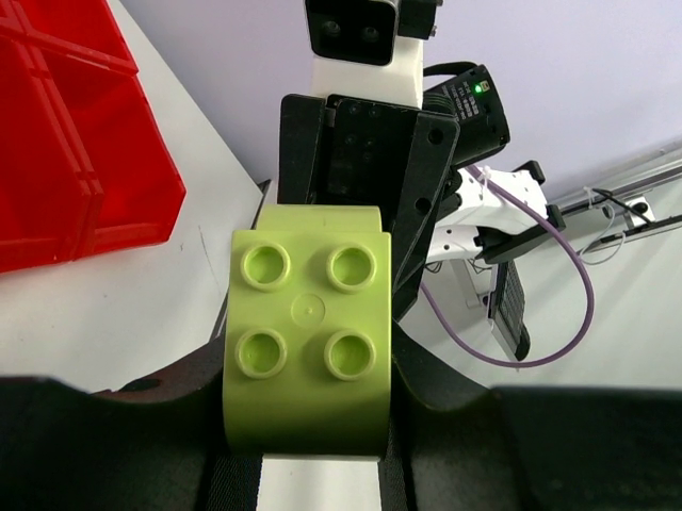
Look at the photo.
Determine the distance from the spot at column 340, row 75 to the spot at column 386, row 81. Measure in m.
0.024 metres
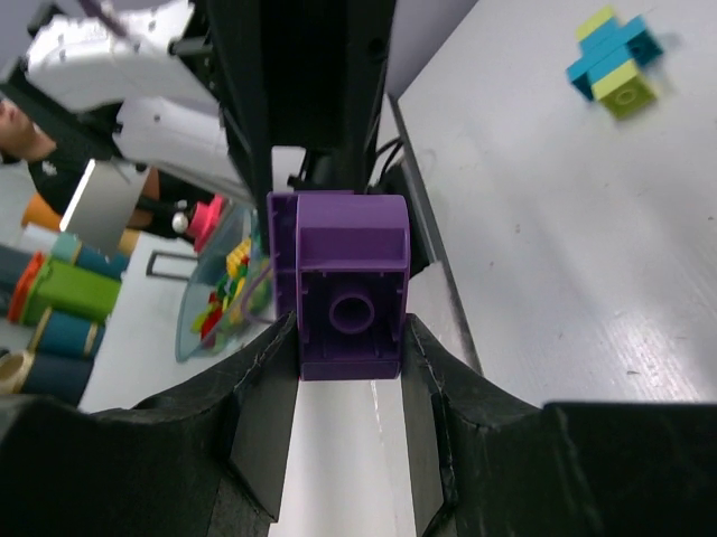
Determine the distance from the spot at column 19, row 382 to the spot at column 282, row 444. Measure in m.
2.436 metres
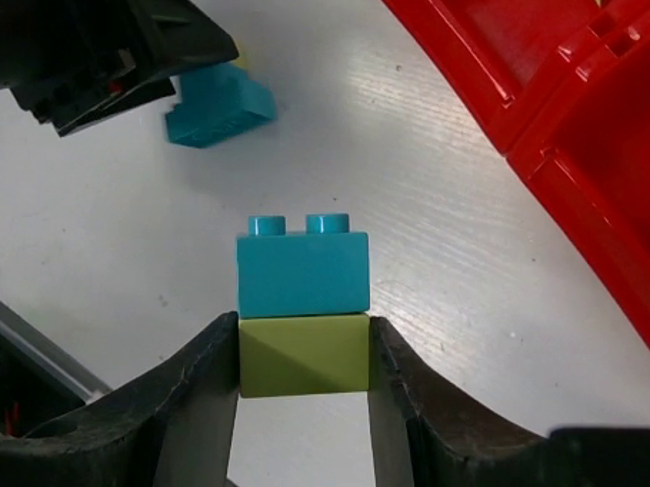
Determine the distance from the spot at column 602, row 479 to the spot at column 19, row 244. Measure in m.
0.525 metres
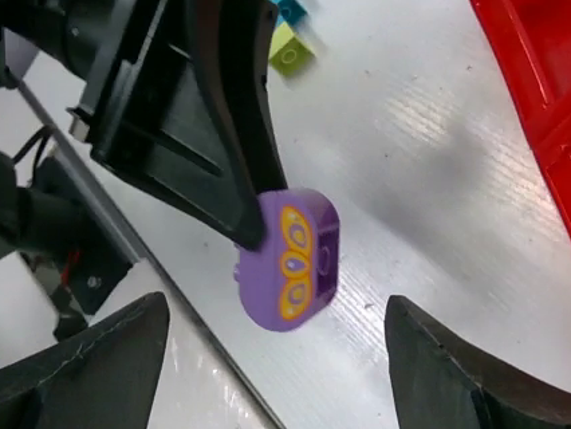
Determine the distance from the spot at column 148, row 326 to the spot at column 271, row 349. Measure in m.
0.282 metres
